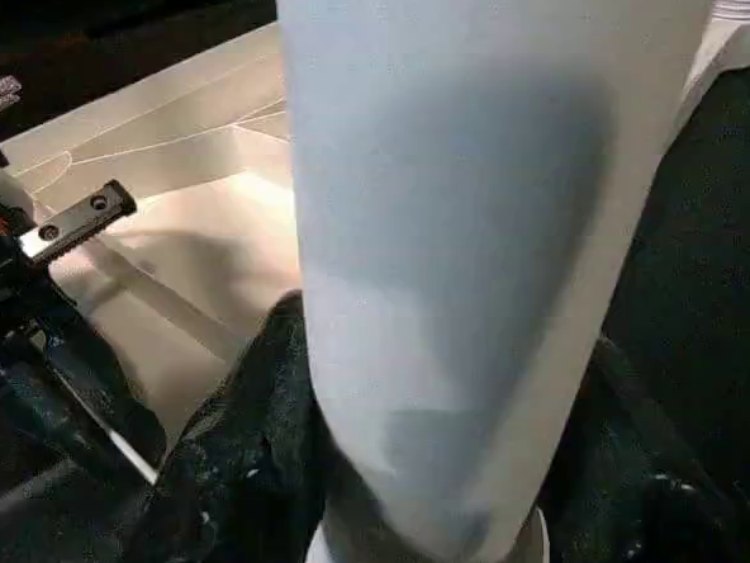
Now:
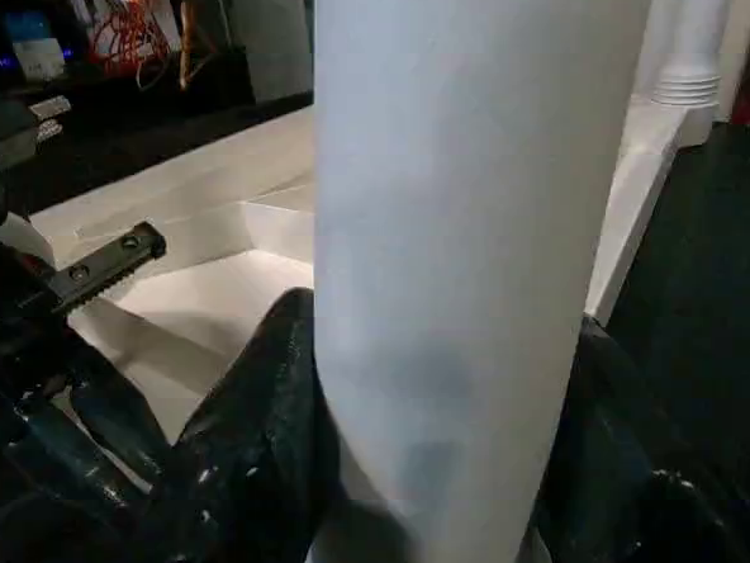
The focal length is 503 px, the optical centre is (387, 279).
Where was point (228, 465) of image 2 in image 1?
on the gripper
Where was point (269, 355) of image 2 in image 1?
on the gripper
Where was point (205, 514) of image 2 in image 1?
on the gripper
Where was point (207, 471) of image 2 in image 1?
on the gripper
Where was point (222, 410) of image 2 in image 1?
on the gripper
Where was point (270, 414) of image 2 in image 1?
on the gripper
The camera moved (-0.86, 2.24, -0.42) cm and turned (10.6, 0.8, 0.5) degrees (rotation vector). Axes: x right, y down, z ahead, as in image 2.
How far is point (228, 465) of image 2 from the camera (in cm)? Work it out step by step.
Match in image 1: it moves with the camera, so can't triangulate
Depth by eye ≈ 5.9 cm
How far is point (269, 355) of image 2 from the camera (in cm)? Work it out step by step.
Match in image 1: it moves with the camera, so can't triangulate
Depth by eye ≈ 7.4 cm
